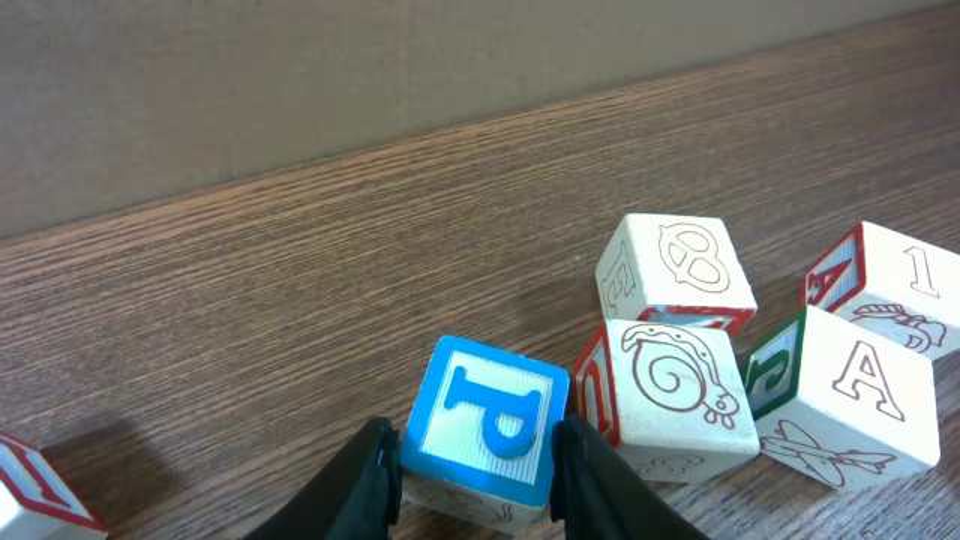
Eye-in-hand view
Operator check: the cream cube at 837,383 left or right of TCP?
right
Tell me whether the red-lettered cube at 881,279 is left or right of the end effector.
right
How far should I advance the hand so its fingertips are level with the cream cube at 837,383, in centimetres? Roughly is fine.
2 centimetres
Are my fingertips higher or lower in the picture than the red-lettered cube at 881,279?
lower
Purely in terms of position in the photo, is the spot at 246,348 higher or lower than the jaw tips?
higher
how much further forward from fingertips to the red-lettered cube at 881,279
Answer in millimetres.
50 millimetres
